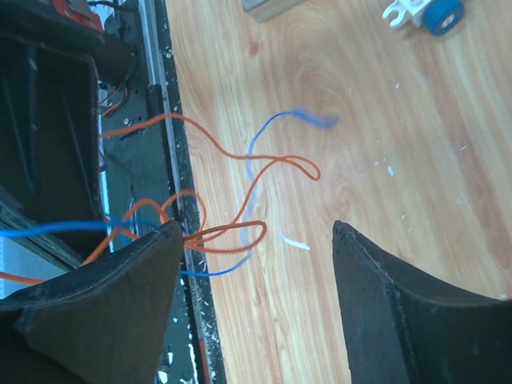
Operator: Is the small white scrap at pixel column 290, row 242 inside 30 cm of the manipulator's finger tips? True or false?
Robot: True
